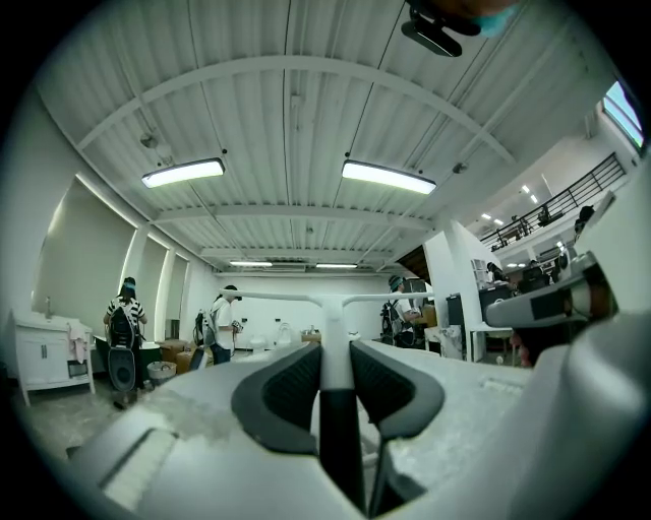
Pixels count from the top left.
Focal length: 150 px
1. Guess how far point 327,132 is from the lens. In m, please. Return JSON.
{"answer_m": 1.232}
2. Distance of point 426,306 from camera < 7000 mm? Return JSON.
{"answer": true}
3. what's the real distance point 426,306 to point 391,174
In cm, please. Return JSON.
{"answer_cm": 315.4}
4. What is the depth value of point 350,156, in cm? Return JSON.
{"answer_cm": 151.6}
